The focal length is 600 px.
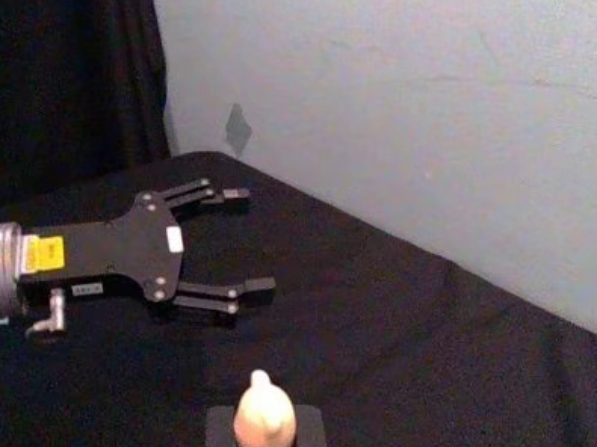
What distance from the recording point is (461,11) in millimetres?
483

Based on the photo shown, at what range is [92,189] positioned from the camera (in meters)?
0.78

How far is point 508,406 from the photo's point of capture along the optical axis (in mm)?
405

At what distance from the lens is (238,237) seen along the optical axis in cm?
64.0

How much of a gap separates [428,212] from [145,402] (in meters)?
0.32

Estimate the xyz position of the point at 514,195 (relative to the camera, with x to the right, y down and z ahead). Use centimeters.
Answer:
(17.2, -2.2, 49.9)

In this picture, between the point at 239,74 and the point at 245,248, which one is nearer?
the point at 245,248

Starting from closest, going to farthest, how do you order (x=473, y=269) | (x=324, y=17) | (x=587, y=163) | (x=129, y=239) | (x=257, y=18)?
(x=129, y=239) → (x=587, y=163) → (x=473, y=269) → (x=324, y=17) → (x=257, y=18)

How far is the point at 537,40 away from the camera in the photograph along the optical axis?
442mm

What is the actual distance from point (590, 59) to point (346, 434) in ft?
0.97

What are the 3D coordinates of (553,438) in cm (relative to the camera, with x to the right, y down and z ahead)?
(15.7, 13.3, 38.1)

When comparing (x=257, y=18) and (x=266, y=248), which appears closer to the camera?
(x=266, y=248)

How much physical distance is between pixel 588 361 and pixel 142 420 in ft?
1.04

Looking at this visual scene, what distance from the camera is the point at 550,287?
49.9cm

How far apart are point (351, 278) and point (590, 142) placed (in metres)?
0.22

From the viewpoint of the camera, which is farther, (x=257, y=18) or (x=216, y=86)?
(x=216, y=86)

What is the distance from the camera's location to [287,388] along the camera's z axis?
42.7 centimetres

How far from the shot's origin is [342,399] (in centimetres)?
41.6

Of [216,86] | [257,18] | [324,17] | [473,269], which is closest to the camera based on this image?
[473,269]

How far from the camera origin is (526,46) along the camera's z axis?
44.9 cm

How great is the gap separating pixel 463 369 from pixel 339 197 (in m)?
0.29

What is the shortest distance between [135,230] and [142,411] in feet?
0.45

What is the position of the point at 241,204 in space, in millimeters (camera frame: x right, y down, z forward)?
(-39, -13, 399)
